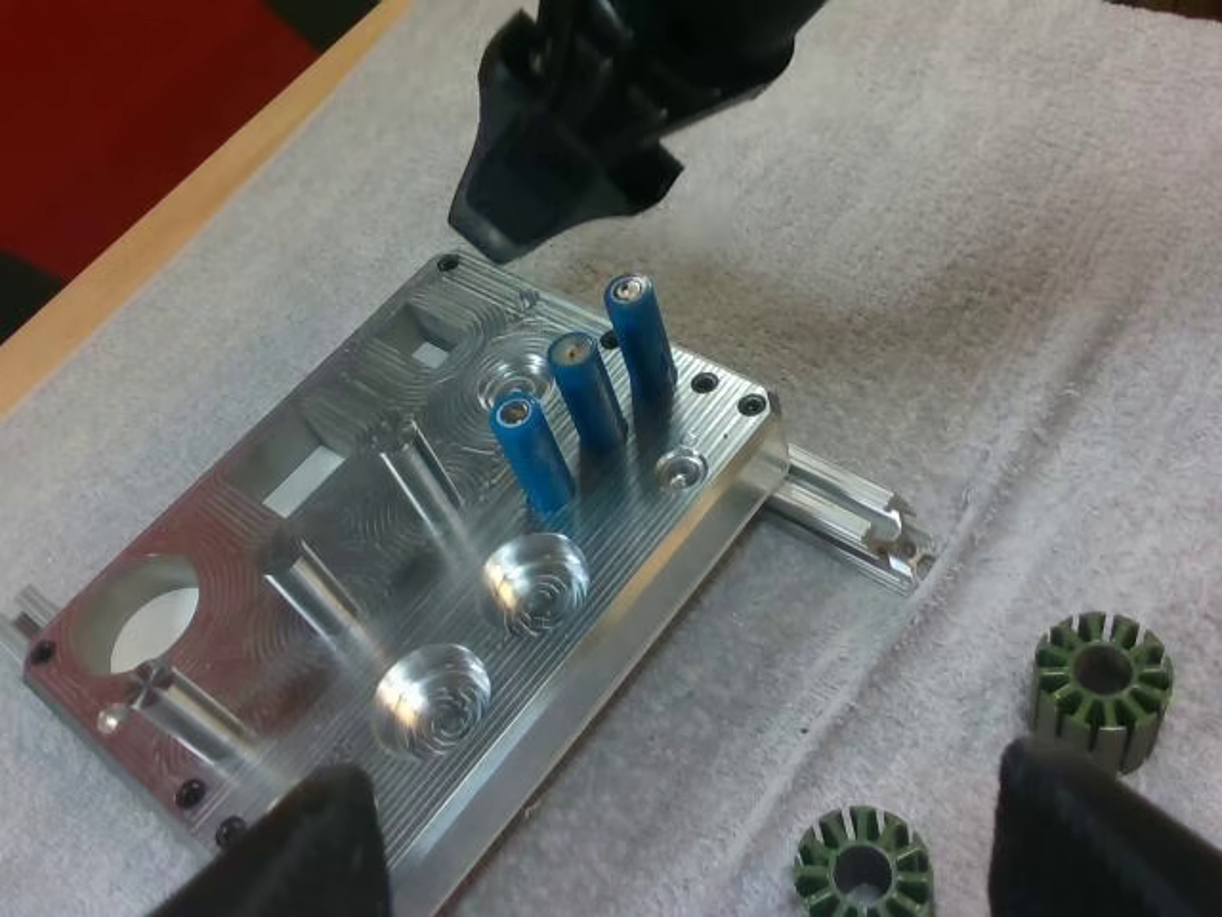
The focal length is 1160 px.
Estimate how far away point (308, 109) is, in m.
0.710
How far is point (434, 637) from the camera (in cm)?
39.9
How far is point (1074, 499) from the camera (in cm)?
44.0
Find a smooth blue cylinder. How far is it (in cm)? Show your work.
Pixel: (575, 358)
Endpoints: (566, 401), (611, 384)
Apparent size = sqrt((611 - 566)**2 + (401 - 384)**2) = 48 px
True size ~ 1.7 cm
Depth = focal length * true size / apparent size = 1160 * 1.7 / 48 = 41.1 cm
